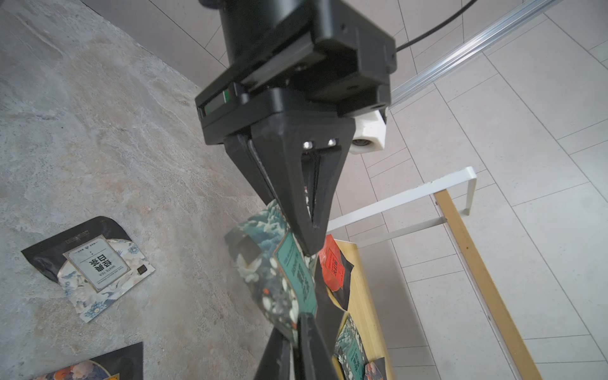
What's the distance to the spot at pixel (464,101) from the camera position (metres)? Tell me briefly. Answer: The camera sees the spot at pixel (464,101) at a depth of 0.584m.
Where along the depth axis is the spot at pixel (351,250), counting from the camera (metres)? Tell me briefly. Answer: Seen from the camera, the spot at pixel (351,250) lies at a depth of 0.415m.
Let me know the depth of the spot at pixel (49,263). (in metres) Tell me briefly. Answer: The distance from the camera to the spot at pixel (49,263) is 0.216m.
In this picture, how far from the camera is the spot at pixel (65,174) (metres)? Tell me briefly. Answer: The spot at pixel (65,174) sits 0.255m from the camera.
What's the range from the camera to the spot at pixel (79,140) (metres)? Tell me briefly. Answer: Along the camera's viewing axis, the spot at pixel (79,140) is 0.279m out.
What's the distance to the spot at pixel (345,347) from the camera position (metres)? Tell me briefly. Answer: Relative to the camera, the spot at pixel (345,347) sits at a depth of 0.269m.
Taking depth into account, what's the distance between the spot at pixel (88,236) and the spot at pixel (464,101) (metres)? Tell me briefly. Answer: The distance separating the spot at pixel (88,236) and the spot at pixel (464,101) is roughly 0.837m.
